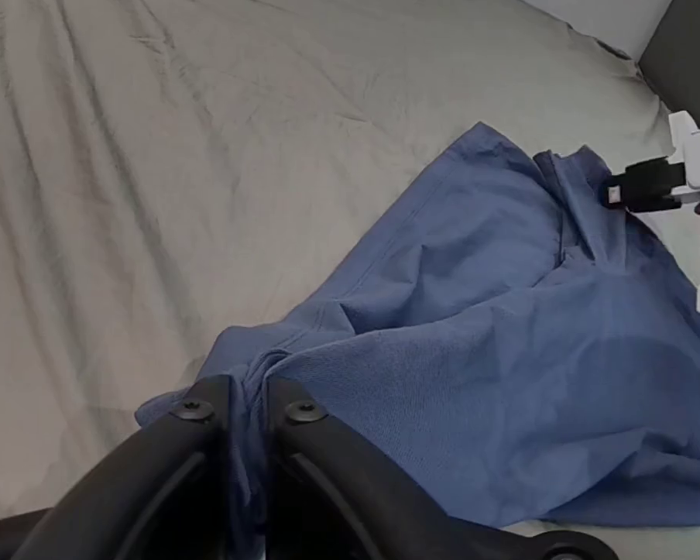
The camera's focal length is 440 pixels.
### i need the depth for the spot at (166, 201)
It's about 10.5 inches away.

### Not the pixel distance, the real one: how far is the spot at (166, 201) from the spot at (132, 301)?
3.1 inches

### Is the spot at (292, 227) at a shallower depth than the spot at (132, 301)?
no

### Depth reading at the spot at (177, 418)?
It's about 3.4 inches away.

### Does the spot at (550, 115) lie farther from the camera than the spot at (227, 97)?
yes

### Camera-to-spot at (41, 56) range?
It's 11.5 inches away.

